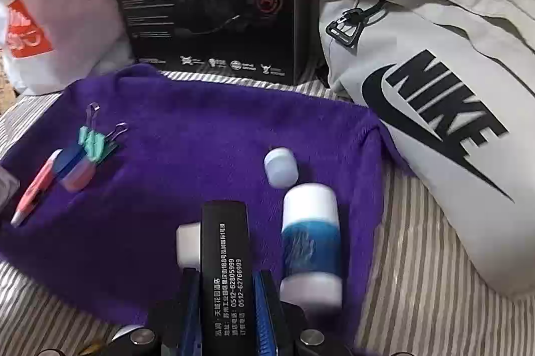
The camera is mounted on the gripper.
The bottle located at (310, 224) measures 3.3 cm across.
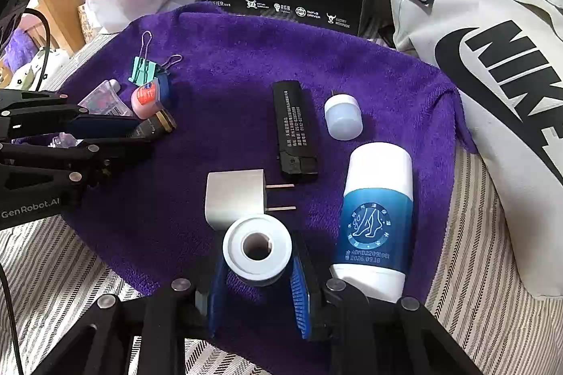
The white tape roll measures 2.9 cm across.
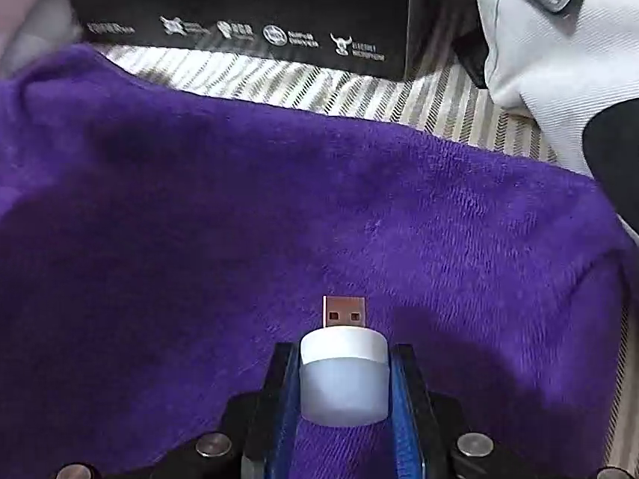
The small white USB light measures 2.2 cm across.
